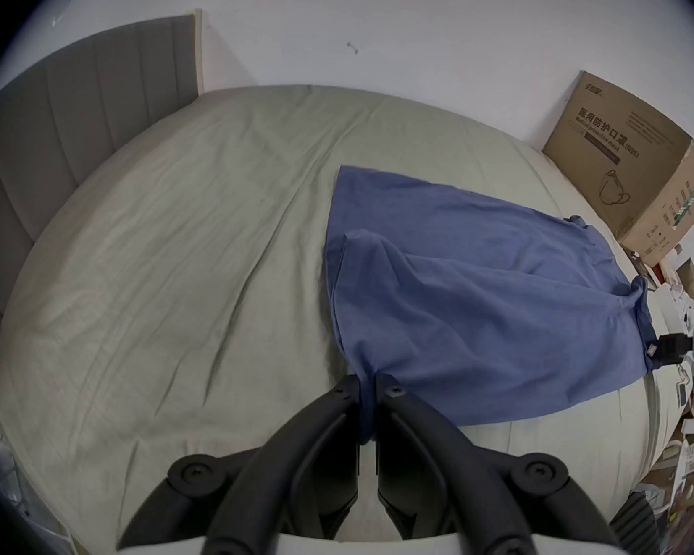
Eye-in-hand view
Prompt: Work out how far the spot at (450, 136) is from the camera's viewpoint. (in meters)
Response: 0.491 meters.

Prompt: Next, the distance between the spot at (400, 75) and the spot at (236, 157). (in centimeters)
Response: 73.6 centimeters.

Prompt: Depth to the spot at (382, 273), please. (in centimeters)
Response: 18.8 centimeters.

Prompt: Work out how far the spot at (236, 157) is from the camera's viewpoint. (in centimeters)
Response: 31.1 centimeters.

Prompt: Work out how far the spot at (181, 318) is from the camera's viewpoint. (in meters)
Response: 0.164 meters.

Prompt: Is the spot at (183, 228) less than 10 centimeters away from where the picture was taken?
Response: No.

